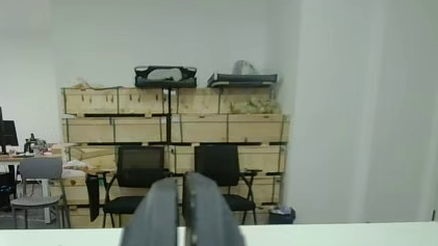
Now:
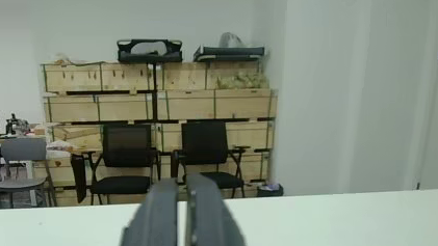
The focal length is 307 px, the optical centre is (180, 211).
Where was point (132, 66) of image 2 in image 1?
[148, 91]
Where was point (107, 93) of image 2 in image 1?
[123, 116]
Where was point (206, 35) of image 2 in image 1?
[220, 62]
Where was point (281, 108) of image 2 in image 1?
[293, 133]
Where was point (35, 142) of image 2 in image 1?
[52, 161]
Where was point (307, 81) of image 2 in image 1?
[319, 107]
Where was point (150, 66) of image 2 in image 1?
[165, 91]
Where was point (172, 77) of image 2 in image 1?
[186, 101]
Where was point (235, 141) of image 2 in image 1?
[247, 164]
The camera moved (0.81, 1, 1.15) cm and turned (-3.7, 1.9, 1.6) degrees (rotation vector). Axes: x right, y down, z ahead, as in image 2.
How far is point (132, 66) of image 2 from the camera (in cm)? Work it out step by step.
Same point in image 1: (148, 91)
Lens distortion: small
Without the rotation = (148, 91) rotated by (3.7, -1.9, -1.6) degrees = (133, 68)
Shift in y = 68 - 66 = 2 px, too small to triangulate
Estimated depth ≈ 306.4 cm
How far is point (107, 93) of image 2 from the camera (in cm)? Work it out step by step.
Same point in image 1: (123, 116)
Lens distortion: small
Without the rotation = (123, 116) rotated by (3.7, -1.9, -1.6) degrees = (108, 95)
Shift in y = 95 - 93 = 2 px, too small to triangulate
Estimated depth ≈ 311.5 cm
